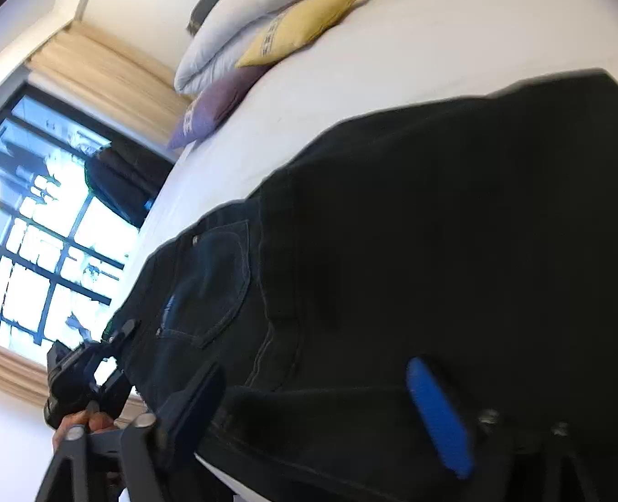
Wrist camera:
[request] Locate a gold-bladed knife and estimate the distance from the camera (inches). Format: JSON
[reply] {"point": null, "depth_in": null}
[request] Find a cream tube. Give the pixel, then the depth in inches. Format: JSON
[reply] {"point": null, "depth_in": null}
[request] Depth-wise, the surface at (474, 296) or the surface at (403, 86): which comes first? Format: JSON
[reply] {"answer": "surface at (474, 296)"}
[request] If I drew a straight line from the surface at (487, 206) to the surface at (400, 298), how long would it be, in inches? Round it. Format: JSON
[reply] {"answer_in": 2}
